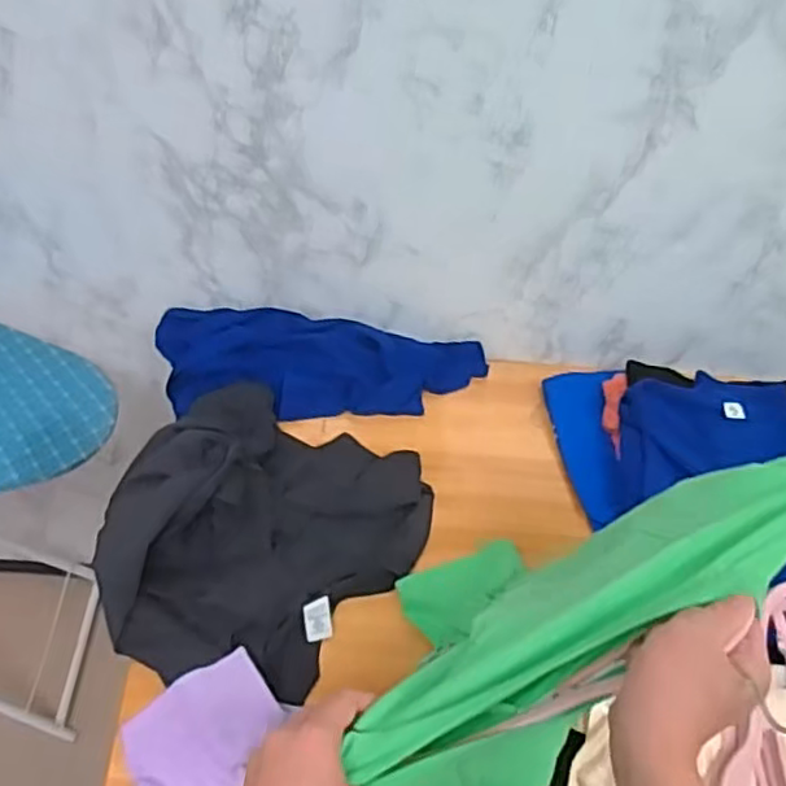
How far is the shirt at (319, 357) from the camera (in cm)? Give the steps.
Edge pixels: (169, 364), (487, 364)
Real span ≈ 37.8 cm
Span in pixels = 487 - 169 = 318 px
Focal length ≈ 790 px
Depth = focal length · real span / span in pixels = 790 · 37.8 / 318 = 93.9 cm
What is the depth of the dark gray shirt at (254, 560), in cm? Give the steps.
Edge pixels: (267, 389), (150, 669)
Real span ≈ 30.6 cm
Span in pixels = √((267 - 150)² + (669 - 389)²) = 303 px
Depth = focal length · real span / span in pixels = 790 · 30.6 / 303 = 79.8 cm
